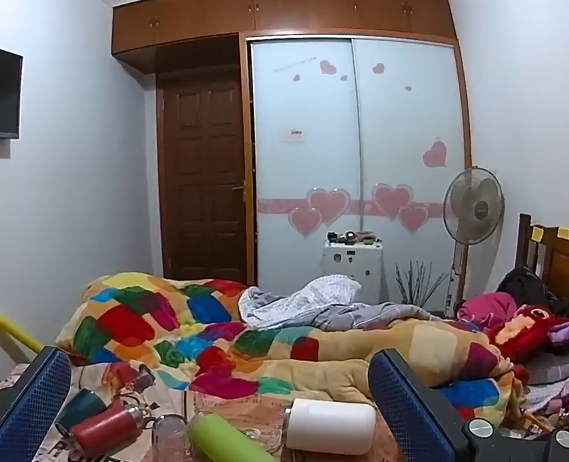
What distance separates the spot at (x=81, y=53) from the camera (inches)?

Roughly 74 in.

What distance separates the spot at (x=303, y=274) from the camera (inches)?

Roughly 95 in.

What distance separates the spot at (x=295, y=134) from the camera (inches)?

Roughly 91 in.

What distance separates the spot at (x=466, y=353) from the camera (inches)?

Roughly 31 in.

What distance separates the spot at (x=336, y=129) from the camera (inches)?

Roughly 90 in.

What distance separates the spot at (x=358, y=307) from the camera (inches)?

Roughly 43 in.

